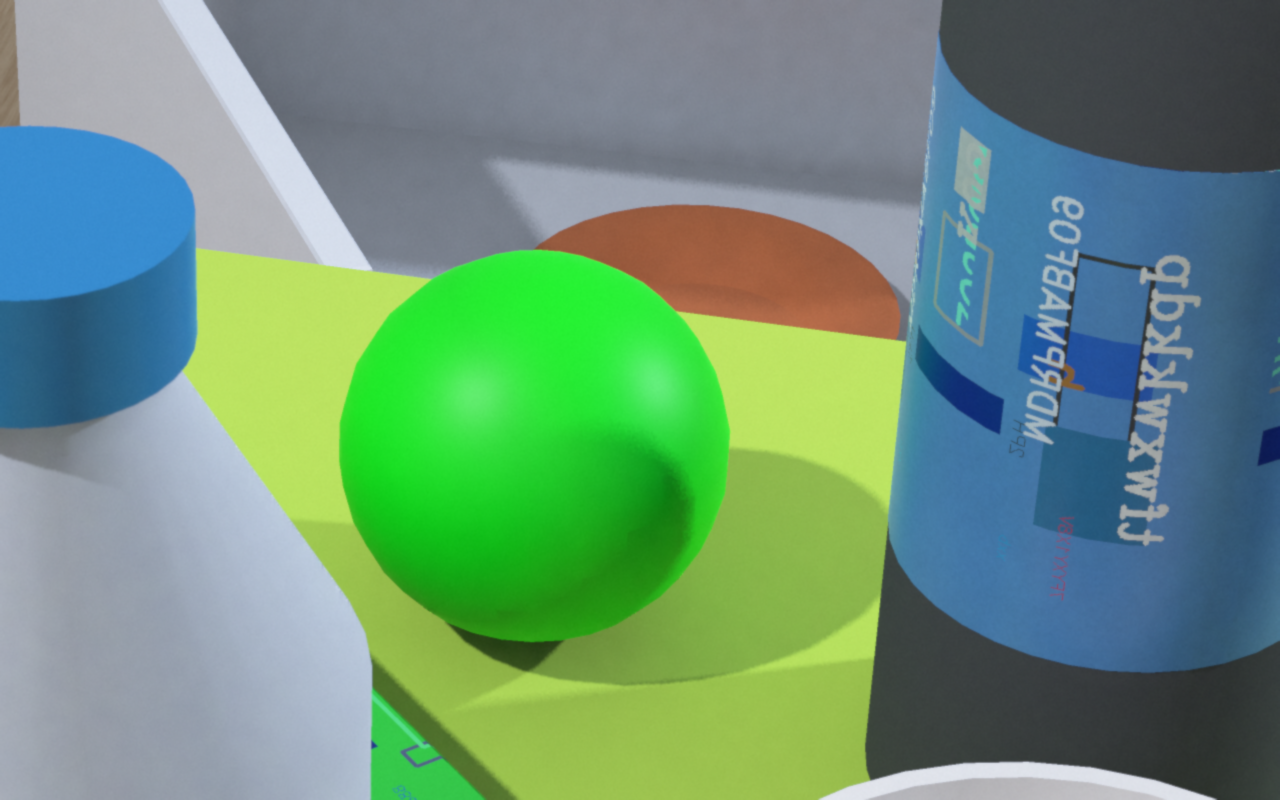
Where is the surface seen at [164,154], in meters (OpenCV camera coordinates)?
(-0.158, -0.081, 1.272)

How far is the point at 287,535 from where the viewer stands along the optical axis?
0.359 metres

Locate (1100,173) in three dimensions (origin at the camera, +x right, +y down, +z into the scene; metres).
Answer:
(0.055, -0.027, 0.461)

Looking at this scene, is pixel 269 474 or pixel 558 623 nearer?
pixel 558 623

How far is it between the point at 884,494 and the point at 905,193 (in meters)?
1.180

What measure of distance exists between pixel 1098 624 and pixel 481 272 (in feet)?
0.350

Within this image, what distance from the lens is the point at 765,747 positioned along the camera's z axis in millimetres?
547

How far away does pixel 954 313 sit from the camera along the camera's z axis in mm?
487

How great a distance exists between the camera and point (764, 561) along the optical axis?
23.02 inches

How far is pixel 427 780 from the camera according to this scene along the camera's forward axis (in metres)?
0.488

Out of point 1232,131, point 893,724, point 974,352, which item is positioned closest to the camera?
point 1232,131

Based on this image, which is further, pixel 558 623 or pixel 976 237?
pixel 558 623

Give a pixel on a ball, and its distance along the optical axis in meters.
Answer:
(534, 446), 0.529 meters

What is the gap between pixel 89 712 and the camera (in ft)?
1.109

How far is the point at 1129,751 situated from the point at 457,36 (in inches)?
50.80

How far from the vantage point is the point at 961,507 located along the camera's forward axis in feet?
1.635

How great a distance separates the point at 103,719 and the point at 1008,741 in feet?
0.650

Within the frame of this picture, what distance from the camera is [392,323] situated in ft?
1.797
